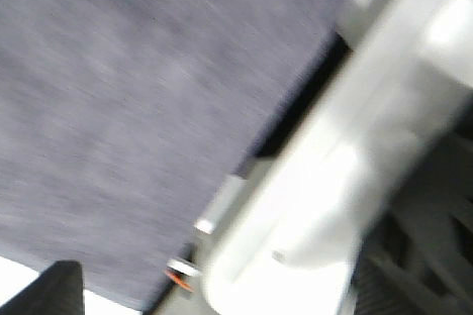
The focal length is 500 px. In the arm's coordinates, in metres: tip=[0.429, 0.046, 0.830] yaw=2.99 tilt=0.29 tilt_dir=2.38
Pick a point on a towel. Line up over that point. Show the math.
Towel: at (100, 97)
Where the gripper would land: (160, 125)
Offset right in the picture ≈ -0.022 m
Offset up in the picture ≈ 0.014 m
Picture right, in the arm's axes = (cos(yaw), sin(yaw)) = (cos(2.99), sin(2.99)) = (-0.989, 0.151)
Picture up, in the arm's axes = (-sin(yaw), cos(yaw)) = (-0.151, -0.989)
Move = offset right × picture right + offset up × picture up = -0.022 × (-0.989, 0.151) + 0.014 × (-0.151, -0.989) = (0.020, -0.017) m
New position = tip + move = (0.429, 0.046) + (0.020, -0.017) = (0.449, 0.029) m
Distance to move = √(0.020² + (-0.017)²) = 0.026 m
Already lined up (within 0.02 m)? 0.026 ≥ 0.02, so no
